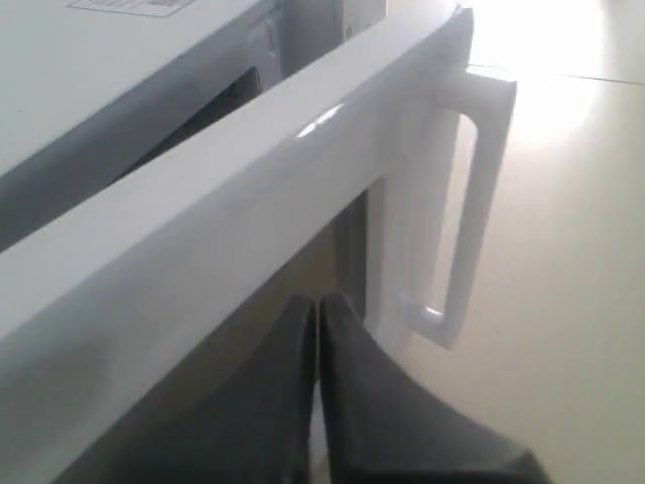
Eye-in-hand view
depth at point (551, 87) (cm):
65
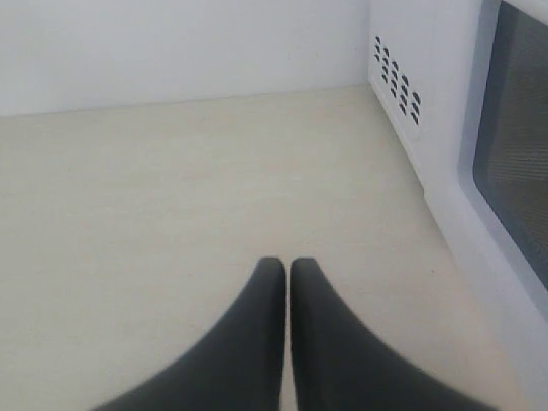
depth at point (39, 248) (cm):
44
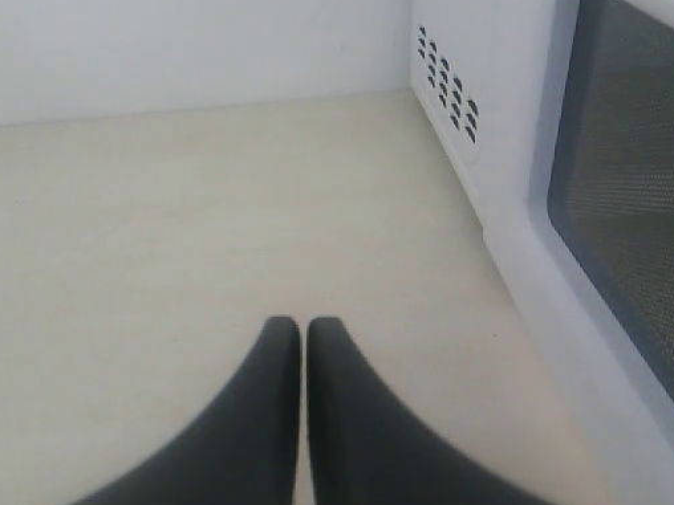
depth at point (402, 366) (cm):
37
